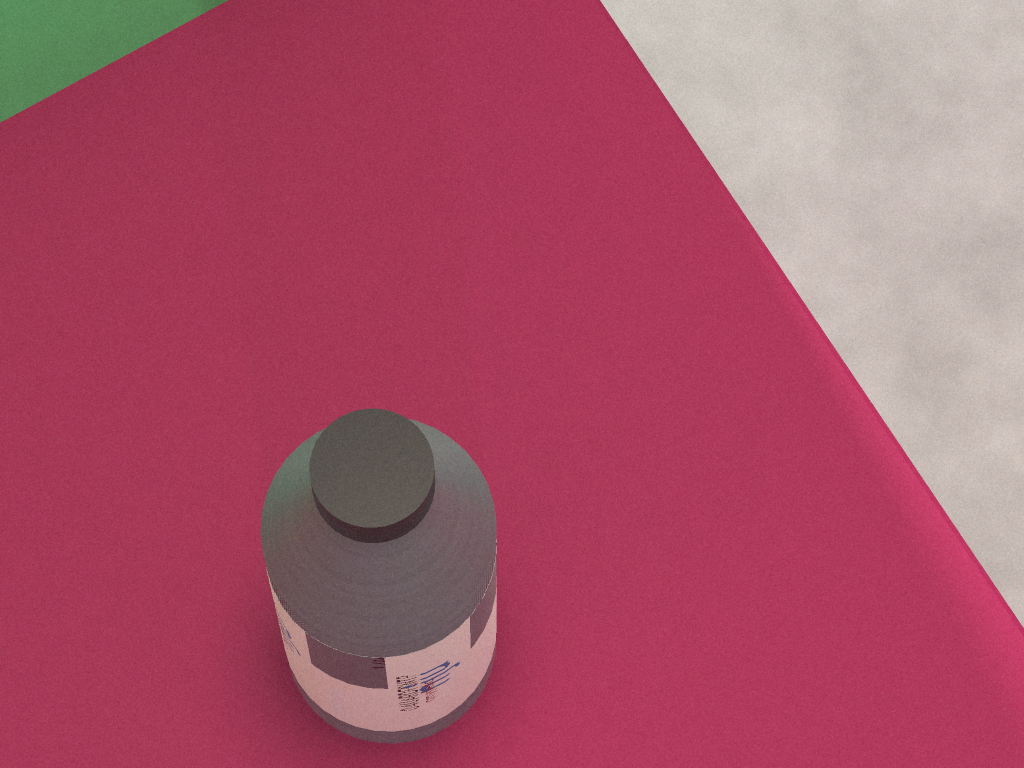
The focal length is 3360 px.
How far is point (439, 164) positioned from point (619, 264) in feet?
0.205

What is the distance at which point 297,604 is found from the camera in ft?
2.762

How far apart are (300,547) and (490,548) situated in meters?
0.049

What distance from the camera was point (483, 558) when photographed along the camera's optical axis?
2.771 feet

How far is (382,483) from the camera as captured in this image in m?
0.803

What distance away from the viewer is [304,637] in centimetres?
86.5

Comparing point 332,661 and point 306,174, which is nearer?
point 332,661

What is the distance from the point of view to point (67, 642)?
0.956 m

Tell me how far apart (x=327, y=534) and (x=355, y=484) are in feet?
0.077

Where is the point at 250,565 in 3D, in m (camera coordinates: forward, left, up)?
(0.964, 0.075, -0.052)

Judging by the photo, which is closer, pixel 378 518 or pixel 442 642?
pixel 378 518

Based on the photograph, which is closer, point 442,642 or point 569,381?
point 442,642

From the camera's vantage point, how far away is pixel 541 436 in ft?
3.205

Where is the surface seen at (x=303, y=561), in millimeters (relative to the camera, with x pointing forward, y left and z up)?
(833, 52, -44)

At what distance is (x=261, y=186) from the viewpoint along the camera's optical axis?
3.288ft

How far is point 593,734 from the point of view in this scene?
948 mm

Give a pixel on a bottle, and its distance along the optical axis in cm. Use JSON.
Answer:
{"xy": [383, 575], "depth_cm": 82.5}

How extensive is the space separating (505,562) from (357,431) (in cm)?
16.6
